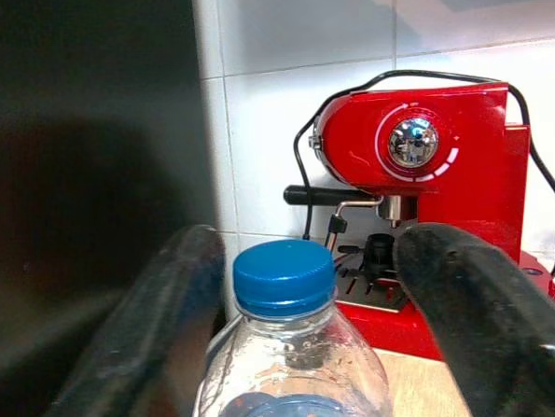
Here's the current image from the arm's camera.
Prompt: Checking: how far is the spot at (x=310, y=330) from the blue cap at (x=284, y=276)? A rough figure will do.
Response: About 2 cm

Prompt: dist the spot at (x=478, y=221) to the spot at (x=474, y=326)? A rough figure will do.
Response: About 32 cm

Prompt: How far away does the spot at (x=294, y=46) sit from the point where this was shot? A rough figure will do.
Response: About 60 cm

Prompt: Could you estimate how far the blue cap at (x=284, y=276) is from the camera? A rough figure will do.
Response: About 11 cm

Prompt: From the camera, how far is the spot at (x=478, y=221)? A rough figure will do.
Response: About 35 cm

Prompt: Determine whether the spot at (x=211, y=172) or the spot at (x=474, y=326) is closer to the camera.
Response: The spot at (x=474, y=326)

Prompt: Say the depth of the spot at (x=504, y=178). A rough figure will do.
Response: About 34 cm

